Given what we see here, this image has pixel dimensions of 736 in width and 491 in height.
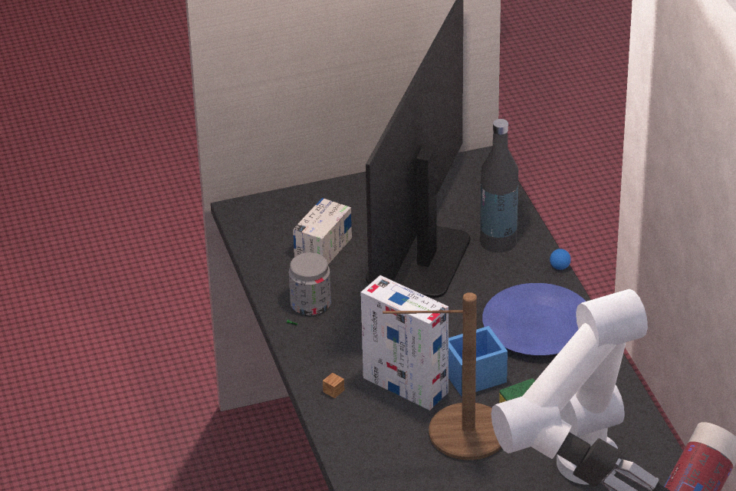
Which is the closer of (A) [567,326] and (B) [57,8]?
(A) [567,326]

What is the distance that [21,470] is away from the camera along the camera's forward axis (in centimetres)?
517.2

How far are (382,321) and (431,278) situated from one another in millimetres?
369

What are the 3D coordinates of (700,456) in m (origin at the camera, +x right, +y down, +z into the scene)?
(0.567, 0.360, 3.931)

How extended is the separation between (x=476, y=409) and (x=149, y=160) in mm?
1956

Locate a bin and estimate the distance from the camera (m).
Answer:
[485, 360], 4.388 m

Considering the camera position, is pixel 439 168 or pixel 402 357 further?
pixel 439 168

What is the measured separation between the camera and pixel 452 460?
14.042ft

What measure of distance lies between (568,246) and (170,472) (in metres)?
1.228

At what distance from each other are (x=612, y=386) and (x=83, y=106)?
258.2 centimetres

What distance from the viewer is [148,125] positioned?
6205 millimetres

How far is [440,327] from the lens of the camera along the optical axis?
429.5 centimetres

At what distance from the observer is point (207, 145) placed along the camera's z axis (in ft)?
15.900

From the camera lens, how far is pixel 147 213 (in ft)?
19.359

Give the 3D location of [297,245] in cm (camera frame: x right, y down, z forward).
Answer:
(-14.5, -0.1, 472.3)

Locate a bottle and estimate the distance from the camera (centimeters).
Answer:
(499, 194), 466.4 centimeters

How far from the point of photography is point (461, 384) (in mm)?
4400

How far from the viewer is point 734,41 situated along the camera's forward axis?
14.603 ft
